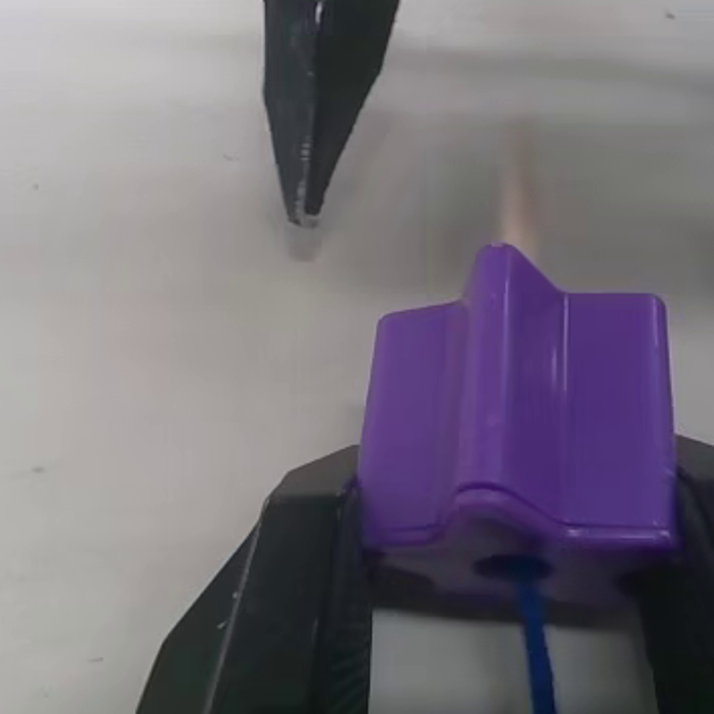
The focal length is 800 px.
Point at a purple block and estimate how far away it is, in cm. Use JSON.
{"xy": [518, 419], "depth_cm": 7.6}
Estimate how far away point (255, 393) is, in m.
0.11
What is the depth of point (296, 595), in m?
0.07
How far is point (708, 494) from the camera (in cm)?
7.4
